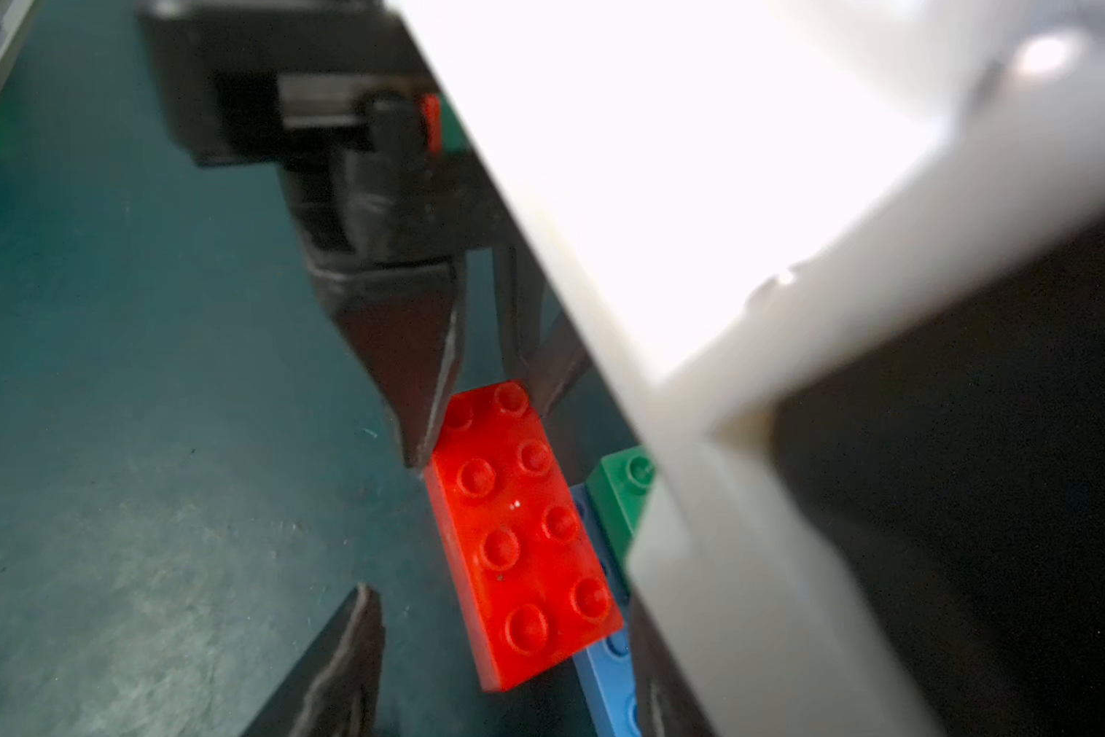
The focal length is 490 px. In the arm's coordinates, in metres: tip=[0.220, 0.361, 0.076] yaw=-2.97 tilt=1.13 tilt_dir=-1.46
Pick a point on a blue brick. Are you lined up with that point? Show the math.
Blue brick: pixel (601, 665)
Spot straight below the gripper: (471, 644)
Offset right in the image ≈ 0.037 m
Offset up in the image ≈ -0.002 m
Image right, in the arm's axes = (cos(yaw), sin(yaw)) = (cos(-2.97), sin(-2.97)) = (-0.985, -0.171)
Image up, in the arm's axes = (-sin(yaw), cos(yaw)) = (0.171, -0.985)
Move = offset right · image right + offset up · image up = 0.037 · (-0.985, -0.171) + (-0.002) · (0.171, -0.985) = (-0.037, -0.004) m
New position = tip + move = (0.220, 0.361) + (-0.037, -0.004) = (0.183, 0.357) m
Distance to move = √((-0.037)² + (-0.004)²) = 0.037 m
Lined up (within 0.02 m)? 0.037 ≥ 0.02, so no
